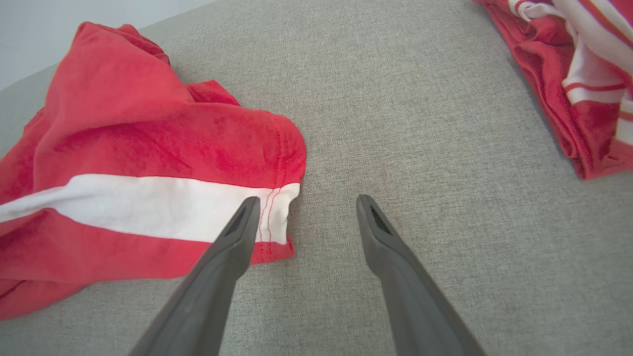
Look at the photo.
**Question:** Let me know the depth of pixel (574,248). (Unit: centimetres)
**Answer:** 11.7

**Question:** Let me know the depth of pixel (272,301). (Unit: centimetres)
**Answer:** 13.9

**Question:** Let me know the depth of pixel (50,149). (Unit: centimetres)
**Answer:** 13.6

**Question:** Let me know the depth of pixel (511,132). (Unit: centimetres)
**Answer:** 14.1

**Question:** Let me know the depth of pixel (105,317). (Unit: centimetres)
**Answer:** 15.8

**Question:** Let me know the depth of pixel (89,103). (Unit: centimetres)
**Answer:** 12.6

